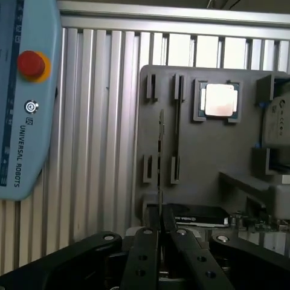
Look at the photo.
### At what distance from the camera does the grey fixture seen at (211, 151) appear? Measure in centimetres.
approximately 33.6 centimeters

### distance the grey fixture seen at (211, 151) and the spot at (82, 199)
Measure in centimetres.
approximately 19.5 centimeters

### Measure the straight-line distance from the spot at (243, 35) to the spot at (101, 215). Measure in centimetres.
approximately 32.8 centimeters

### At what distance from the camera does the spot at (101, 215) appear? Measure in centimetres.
approximately 34.1 centimeters

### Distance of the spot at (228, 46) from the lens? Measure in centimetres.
approximately 34.0 centimeters

